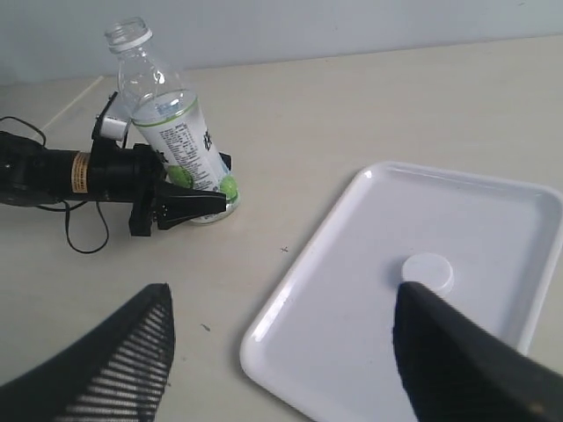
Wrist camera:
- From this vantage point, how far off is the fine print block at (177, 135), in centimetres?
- around 41.1 centimeters
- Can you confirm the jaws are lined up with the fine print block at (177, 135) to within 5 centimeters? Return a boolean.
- false
